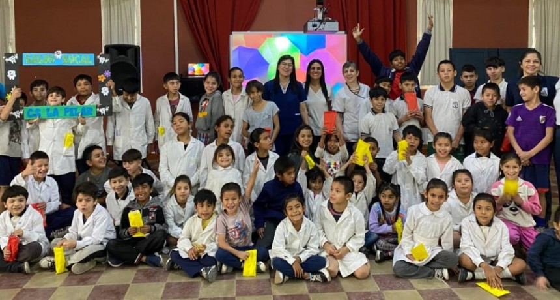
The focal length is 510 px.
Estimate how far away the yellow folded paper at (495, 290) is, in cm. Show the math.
Edge pixels: (476, 282), (508, 294)
Actual size ~ 21.7 cm
Apparent size = sqrt((508 - 476)**2 + (294 - 282)**2) = 34 px
Distance = focal length * actual size / apparent size = 510 * 21.7 / 34 = 325.5 cm
